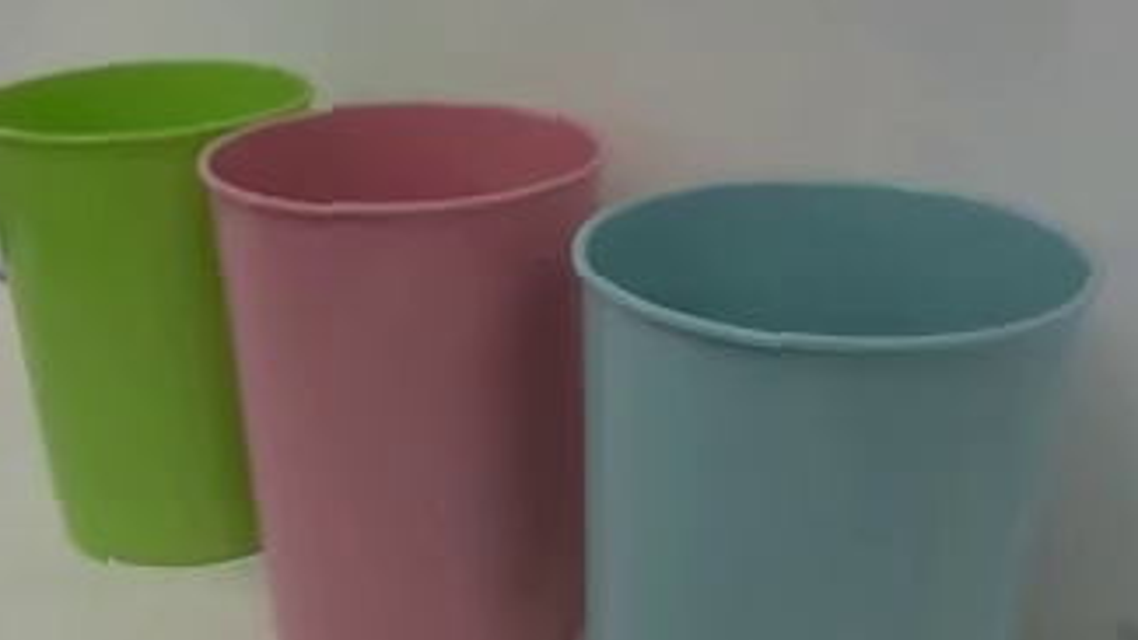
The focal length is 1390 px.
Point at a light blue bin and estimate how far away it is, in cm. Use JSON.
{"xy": [821, 568], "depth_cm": 41.2}
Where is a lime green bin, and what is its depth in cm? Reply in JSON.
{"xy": [138, 309], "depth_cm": 63.0}
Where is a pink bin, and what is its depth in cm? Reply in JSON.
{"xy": [418, 410], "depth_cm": 53.6}
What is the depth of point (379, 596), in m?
0.579
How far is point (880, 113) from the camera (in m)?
0.536
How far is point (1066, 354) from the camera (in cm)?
40.2
